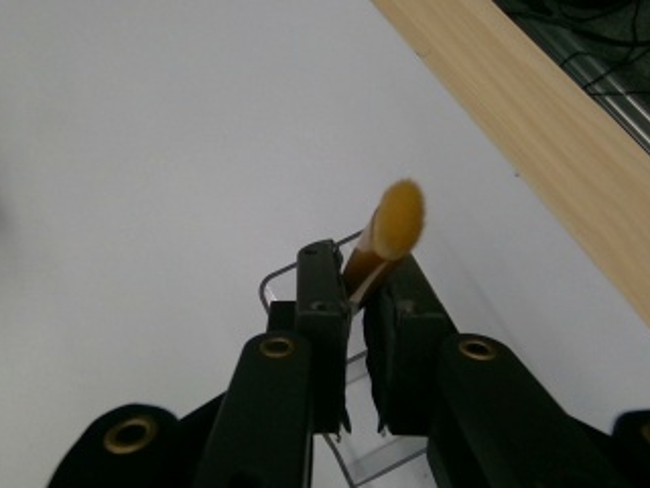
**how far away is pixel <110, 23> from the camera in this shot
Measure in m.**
In camera coordinates, pixel <110, 23> has a depth of 0.379 m.

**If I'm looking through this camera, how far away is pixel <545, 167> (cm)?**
From the viewpoint of this photo, pixel <545, 167> is 34.0 cm away.

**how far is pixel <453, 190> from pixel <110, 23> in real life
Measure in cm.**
Pixel <110, 23> and pixel <453, 190> sit about 32.7 cm from each other.

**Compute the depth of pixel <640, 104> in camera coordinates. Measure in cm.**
The range from the camera to pixel <640, 104> is 130.4 cm.

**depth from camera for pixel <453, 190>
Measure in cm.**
Pixel <453, 190> lies at roughly 30.4 cm from the camera.

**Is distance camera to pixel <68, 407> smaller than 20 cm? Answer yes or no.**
no

